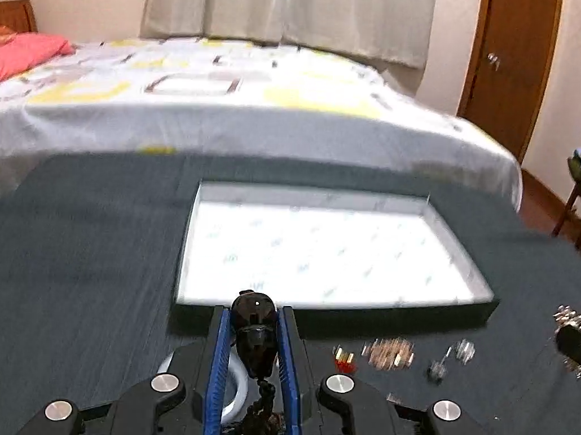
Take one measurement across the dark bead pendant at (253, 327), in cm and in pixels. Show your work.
Physical size ≈ 3.2 cm
Edges: (253, 290), (255, 378)
Apparent size = √((255 - 253)² + (378 - 290)²) = 88 px
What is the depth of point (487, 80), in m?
1.83
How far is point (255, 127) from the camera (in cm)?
63.4
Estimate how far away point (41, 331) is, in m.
0.26
